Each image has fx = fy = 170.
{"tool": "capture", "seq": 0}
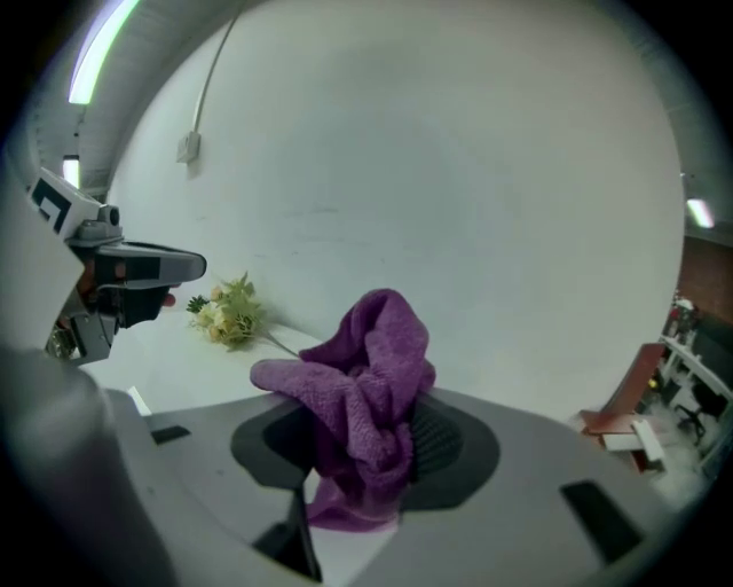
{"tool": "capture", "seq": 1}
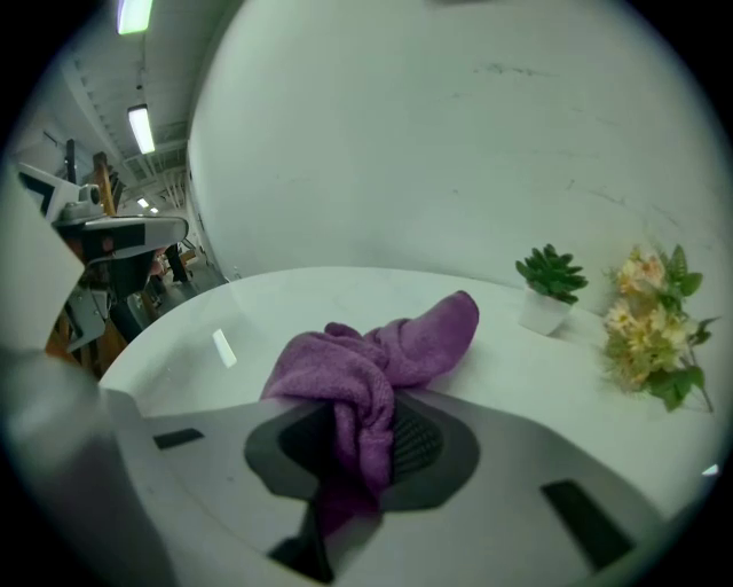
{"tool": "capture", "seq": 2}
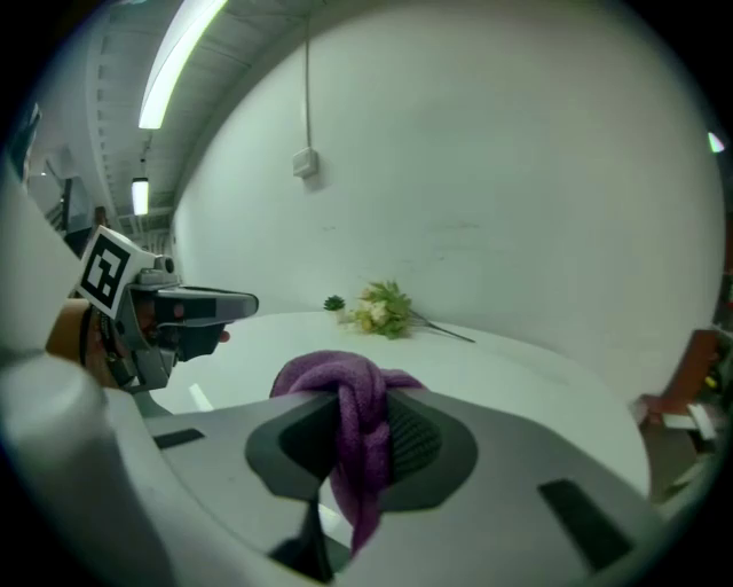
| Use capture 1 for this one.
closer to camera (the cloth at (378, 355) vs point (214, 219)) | The cloth at (378, 355). |
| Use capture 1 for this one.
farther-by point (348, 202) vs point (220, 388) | 8.3 inches. |
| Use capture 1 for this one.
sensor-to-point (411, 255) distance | 12.0 inches. |
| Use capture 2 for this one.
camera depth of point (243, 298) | 6.3 inches. |
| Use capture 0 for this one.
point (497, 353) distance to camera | 13.0 inches. |
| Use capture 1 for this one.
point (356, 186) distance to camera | 12.0 inches. |
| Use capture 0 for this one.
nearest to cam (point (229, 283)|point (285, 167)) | Point (285, 167). |
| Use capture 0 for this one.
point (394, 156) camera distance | 10.1 inches. |
